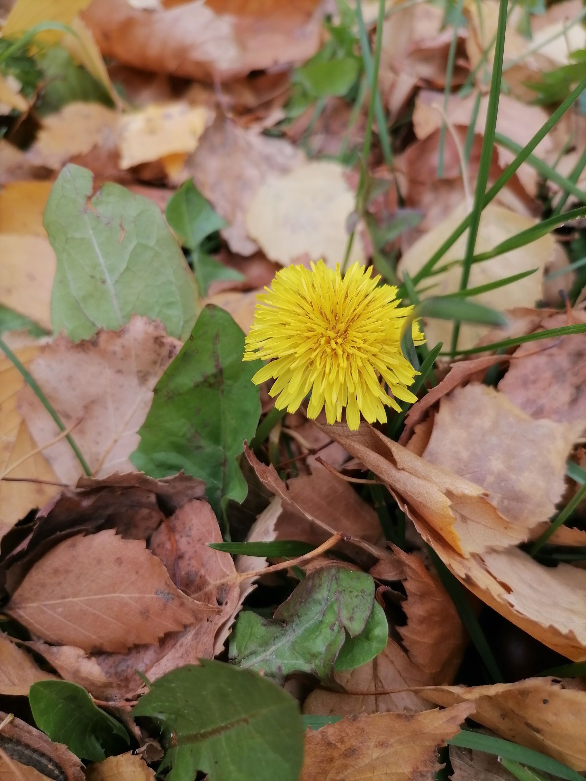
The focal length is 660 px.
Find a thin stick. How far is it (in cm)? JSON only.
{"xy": [346, 476], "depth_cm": 14.8}
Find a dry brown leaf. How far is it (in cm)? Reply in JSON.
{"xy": [102, 595], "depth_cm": 14.0}
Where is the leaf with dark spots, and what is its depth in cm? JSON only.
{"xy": [204, 411], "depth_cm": 15.5}
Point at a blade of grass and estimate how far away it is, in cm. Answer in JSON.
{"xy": [465, 614], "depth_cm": 14.0}
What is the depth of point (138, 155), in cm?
21.2
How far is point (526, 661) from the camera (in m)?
0.137
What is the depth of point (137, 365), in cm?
15.8
